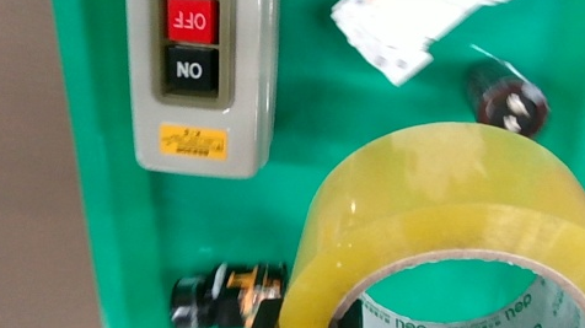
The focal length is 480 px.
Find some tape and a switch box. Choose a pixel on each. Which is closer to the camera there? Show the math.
Tape: pixel (479, 257), depth ≈ 12.3 cm
Switch box: pixel (202, 5), depth ≈ 19.1 cm
Comparison: 12.3 < 19.1
Closer: tape
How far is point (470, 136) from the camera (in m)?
0.15
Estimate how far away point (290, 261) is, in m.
0.29
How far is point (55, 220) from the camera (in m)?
0.29
